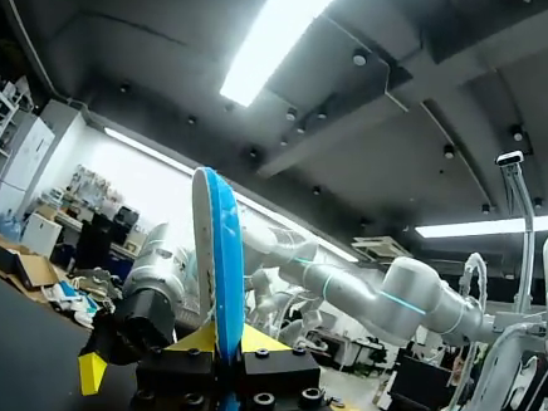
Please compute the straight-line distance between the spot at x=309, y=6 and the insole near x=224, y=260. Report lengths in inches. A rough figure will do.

64 in

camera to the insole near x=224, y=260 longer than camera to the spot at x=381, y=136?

no

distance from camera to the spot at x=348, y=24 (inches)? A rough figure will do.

78 in

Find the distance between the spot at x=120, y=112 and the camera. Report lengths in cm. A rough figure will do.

412 cm

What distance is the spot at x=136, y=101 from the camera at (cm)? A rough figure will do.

428 cm

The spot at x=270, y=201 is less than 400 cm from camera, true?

no

